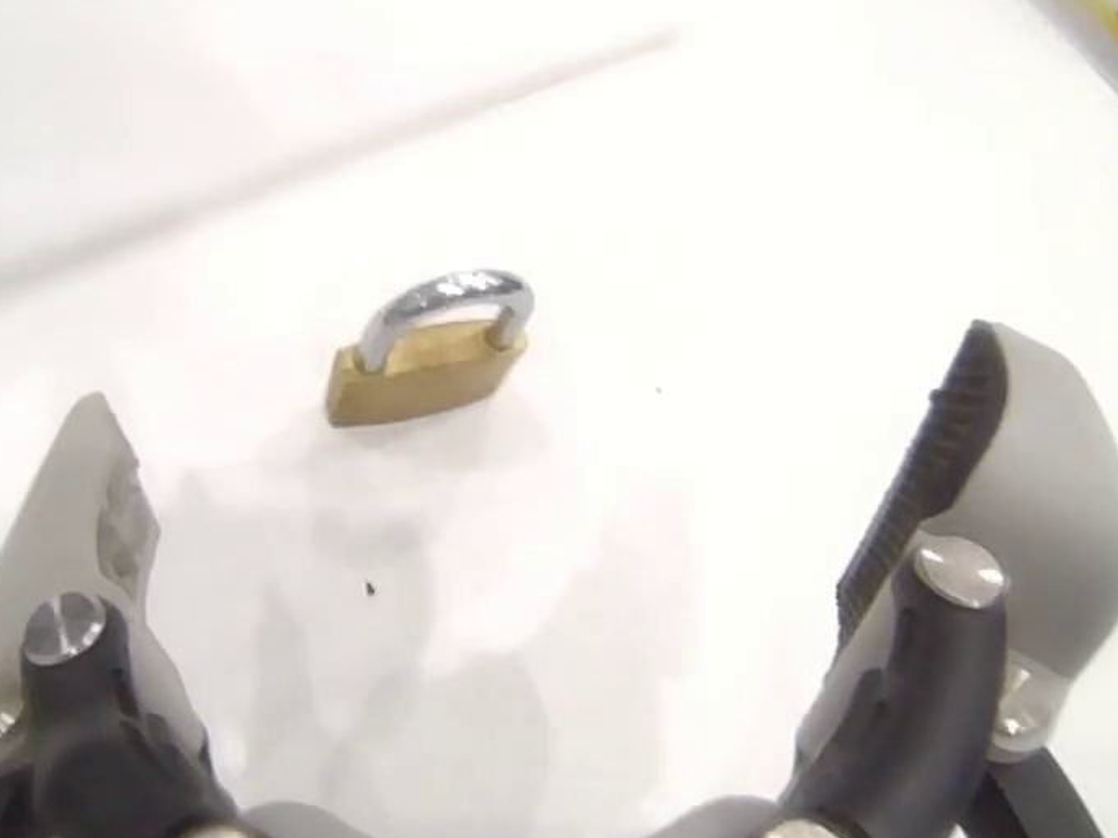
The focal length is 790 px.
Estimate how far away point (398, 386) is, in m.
0.185
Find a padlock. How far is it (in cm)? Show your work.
Pixel: (401, 371)
Opposite edges: (333, 371), (525, 323)
Span in the image = √((525 − 333)² + (371 − 323)²) = 198 px
Physical span ≈ 4.5 cm
Distance = focal length × physical span / span in the image = 790 × 4.5 / 198 = 18.0 cm
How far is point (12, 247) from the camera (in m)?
0.187
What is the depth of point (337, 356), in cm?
18.5
